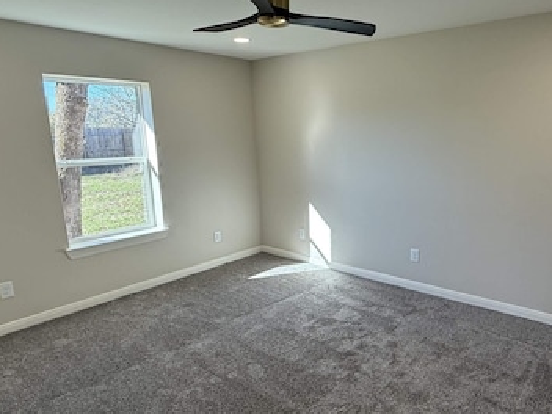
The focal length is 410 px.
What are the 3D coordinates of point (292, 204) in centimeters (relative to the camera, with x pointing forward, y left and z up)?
(474, -23, 3)

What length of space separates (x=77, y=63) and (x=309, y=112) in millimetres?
2050

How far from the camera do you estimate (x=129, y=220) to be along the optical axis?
428 cm

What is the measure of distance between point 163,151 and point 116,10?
1.54 m

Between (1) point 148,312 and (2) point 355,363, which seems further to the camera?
(1) point 148,312

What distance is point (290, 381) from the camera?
2500 millimetres

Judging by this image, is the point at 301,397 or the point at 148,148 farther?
the point at 148,148

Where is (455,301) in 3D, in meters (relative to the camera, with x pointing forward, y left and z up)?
(3.36, -1.59, -0.84)

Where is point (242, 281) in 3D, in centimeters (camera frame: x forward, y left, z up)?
(426, 30, -76)

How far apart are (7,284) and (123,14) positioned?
220cm

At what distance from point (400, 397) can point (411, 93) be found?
2.44 meters

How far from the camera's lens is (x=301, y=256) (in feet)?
15.8

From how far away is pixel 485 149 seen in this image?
301 centimetres

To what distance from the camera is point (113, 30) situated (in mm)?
3540

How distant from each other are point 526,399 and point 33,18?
405 cm

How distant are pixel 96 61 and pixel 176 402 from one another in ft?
9.30

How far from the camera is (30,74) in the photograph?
136 inches

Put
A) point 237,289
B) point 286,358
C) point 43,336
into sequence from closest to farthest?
point 286,358
point 43,336
point 237,289

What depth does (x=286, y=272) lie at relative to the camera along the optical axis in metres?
4.44

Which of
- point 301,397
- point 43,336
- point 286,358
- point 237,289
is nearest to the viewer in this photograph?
point 301,397

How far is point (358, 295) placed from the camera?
3673 millimetres

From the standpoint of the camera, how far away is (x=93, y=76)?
3.78m

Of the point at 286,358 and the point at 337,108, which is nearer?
the point at 286,358
